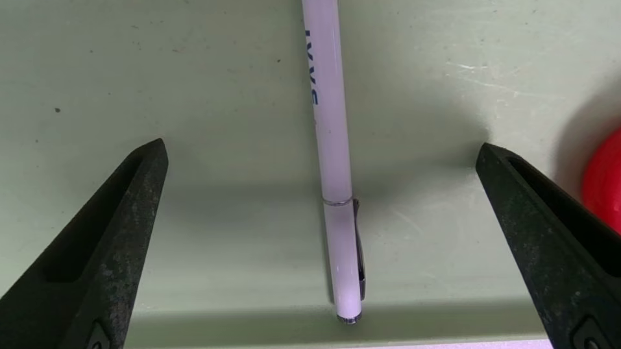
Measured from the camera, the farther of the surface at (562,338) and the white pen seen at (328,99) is the white pen seen at (328,99).
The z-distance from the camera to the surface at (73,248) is seventy-nine millimetres.
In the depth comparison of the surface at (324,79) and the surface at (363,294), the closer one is the surface at (324,79).
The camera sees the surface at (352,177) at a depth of one hundred thirty-three millimetres.
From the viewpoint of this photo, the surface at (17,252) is one hundred thirty-nine millimetres away.
